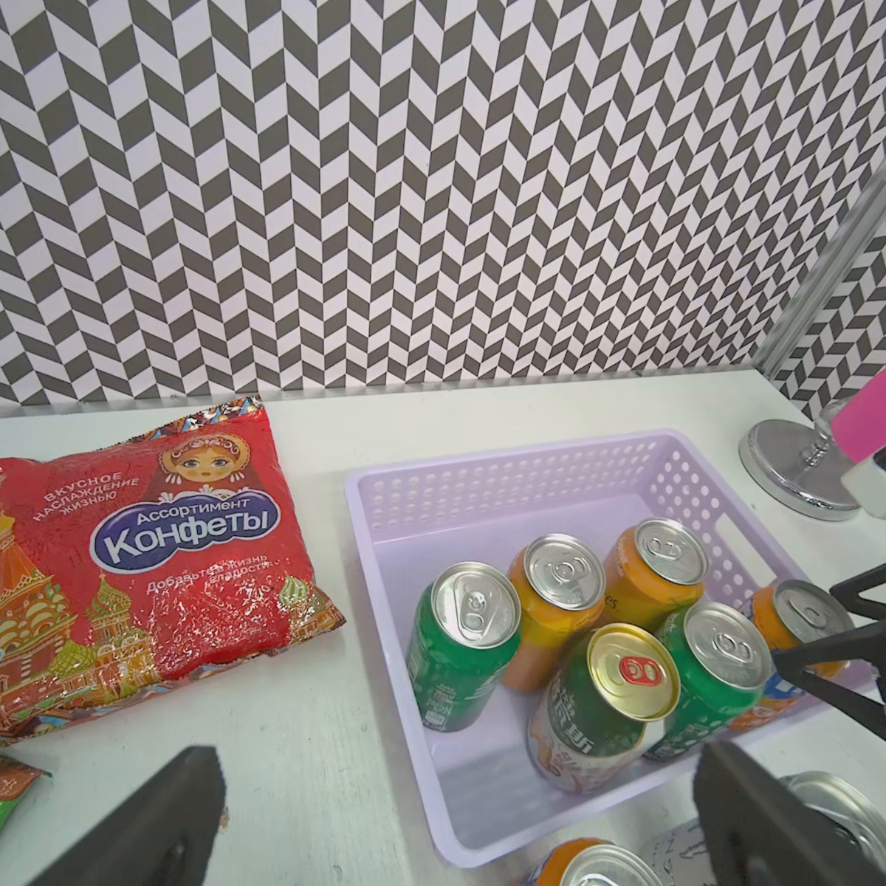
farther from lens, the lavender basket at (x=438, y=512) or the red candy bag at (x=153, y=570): The lavender basket.
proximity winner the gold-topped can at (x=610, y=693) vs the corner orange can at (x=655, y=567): The gold-topped can.
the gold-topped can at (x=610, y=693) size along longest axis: 4.5 in.
